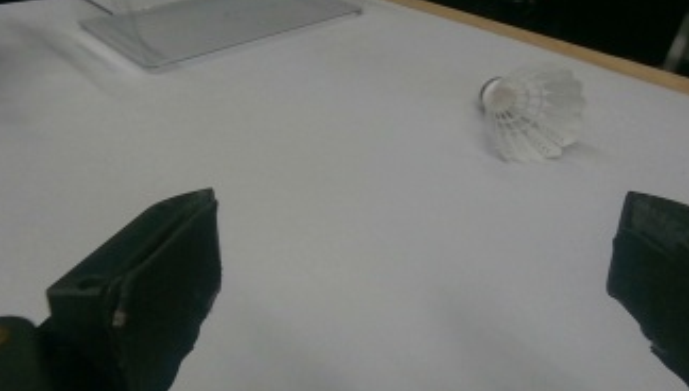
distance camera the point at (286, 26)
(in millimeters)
I'd estimate 452mm.
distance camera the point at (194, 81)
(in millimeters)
I'd estimate 369mm.
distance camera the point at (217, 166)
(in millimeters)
I'd estimate 280mm.
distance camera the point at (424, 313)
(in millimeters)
I'd estimate 198mm.
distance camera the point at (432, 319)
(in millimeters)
I'd estimate 195mm.
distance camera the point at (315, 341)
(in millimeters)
I'd estimate 188mm.
